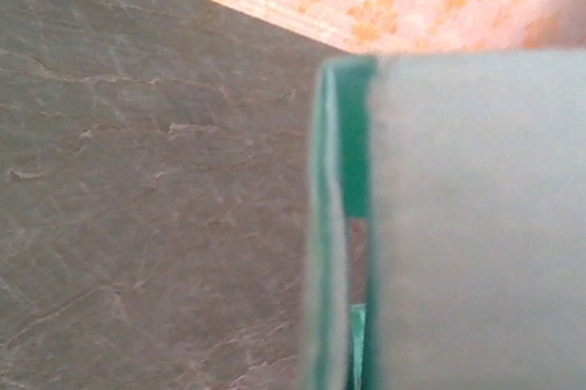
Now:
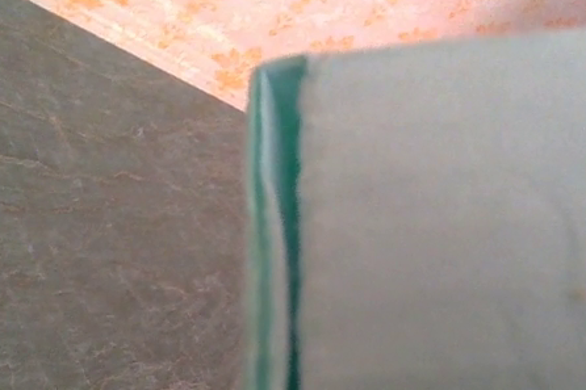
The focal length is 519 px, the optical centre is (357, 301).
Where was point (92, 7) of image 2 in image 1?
out of view
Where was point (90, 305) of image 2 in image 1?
[274, 246]
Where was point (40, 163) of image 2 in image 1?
[217, 127]
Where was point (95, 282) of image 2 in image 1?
[276, 226]
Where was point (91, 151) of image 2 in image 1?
[255, 114]
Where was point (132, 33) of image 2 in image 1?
[274, 3]
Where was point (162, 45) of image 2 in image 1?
[301, 9]
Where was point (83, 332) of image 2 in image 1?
[272, 269]
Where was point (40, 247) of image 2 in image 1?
[228, 198]
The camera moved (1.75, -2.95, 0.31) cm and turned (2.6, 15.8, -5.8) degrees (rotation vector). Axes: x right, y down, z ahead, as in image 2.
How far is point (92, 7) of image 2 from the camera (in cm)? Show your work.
Same point in image 1: out of view, so can't triangulate
Estimated depth ≈ 37.0 cm
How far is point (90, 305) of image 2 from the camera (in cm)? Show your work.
Same point in image 1: (274, 246)
Lens distortion: small
Without the rotation = (274, 246) rotated by (-2.6, -15.8, 5.8) degrees = (123, 250)
Disparity in y = 250 - 305 = -55 px
Pixels from centre = 250 - 301 = -51 px
Depth = (focal length × move down - pixels from centre × move ahead) / disparity = (519 × (-2.95) - (-51) × 0.31) / (-55) = (-1531.05 - (-15.81)) / (-55) = -1515.24 / (-55) = 27.5 cm
